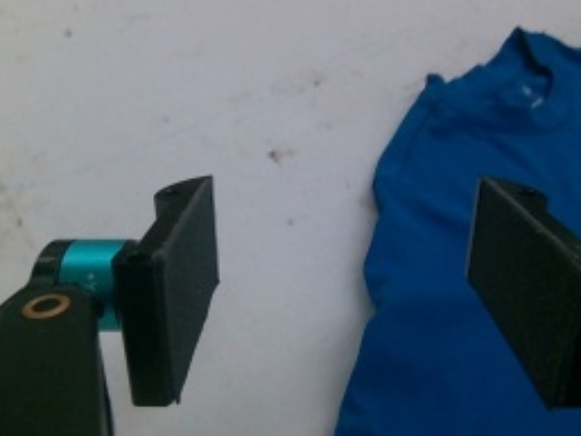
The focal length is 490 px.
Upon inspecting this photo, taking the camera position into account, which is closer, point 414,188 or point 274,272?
point 274,272

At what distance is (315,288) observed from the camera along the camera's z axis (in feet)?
0.599

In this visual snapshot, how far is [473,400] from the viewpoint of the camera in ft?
0.521

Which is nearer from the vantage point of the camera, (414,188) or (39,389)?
(39,389)

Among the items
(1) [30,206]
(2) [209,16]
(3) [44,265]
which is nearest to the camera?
(3) [44,265]

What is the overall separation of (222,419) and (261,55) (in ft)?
0.751

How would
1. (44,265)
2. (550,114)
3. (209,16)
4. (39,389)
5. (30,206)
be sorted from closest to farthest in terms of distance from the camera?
(39,389)
(44,265)
(30,206)
(550,114)
(209,16)

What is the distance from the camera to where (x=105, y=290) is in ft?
0.259

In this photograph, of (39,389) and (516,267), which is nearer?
(39,389)

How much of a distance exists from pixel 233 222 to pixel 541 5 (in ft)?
1.494

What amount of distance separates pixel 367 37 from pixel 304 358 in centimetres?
26.7

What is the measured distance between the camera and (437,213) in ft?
0.703

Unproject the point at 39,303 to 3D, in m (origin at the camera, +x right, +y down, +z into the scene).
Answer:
(-0.035, 0.012, 0.069)

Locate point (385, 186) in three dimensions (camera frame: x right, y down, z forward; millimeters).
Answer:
(43, -14, 222)

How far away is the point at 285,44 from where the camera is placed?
32.3 centimetres

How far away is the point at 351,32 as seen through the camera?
0.353 meters

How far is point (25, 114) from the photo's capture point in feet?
0.747

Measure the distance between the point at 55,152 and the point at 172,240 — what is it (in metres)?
0.160

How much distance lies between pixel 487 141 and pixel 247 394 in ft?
0.655

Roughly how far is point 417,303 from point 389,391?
1.31 inches

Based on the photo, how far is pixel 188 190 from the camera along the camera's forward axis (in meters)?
0.096

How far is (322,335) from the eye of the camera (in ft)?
0.553

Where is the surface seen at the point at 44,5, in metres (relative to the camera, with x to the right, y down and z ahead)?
(-0.156, -0.135, 0.308)
